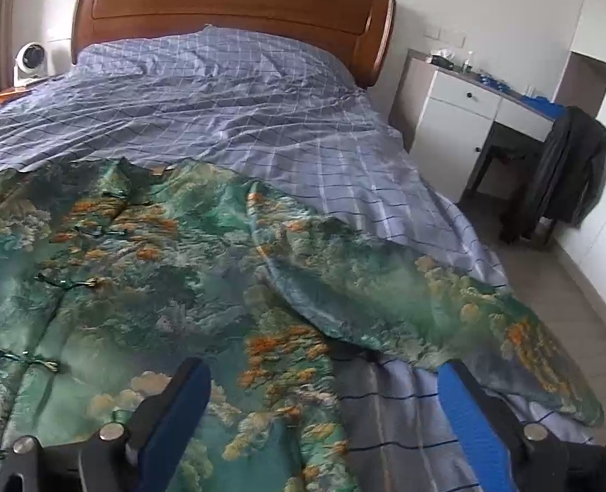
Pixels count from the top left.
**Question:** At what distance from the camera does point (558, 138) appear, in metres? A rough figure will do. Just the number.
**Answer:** 1.3

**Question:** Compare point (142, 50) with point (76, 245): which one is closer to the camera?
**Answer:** point (76, 245)

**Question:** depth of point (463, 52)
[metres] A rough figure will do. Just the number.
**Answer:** 1.7

